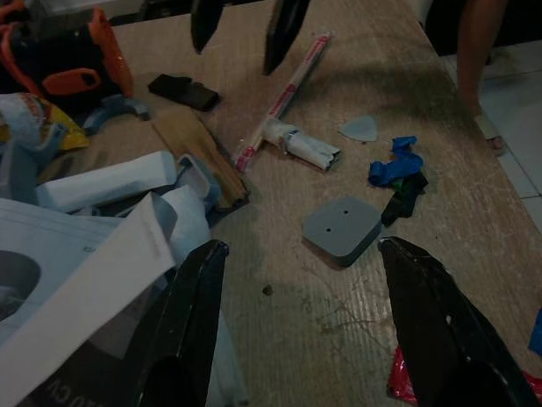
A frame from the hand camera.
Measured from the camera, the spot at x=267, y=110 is 33cm away.
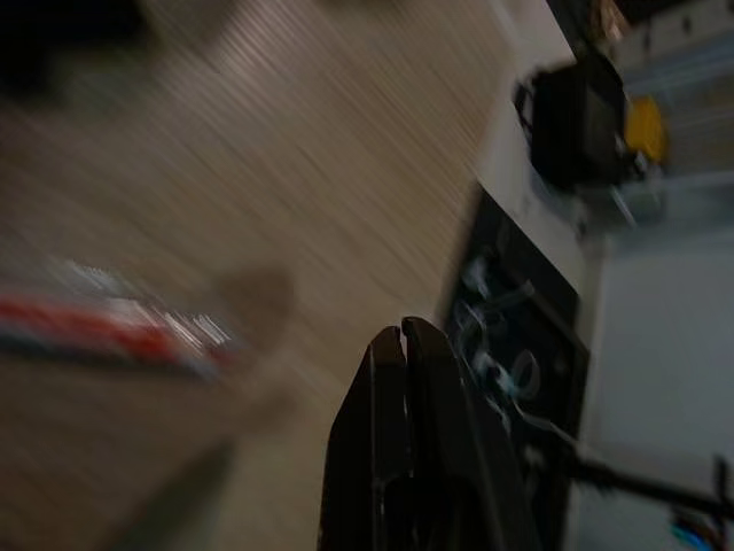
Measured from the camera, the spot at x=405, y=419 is 7cm away.
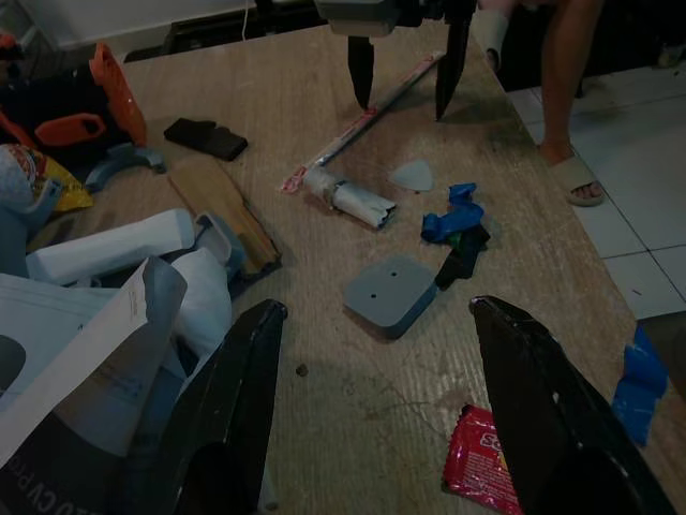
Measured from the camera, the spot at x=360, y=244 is 28cm away.
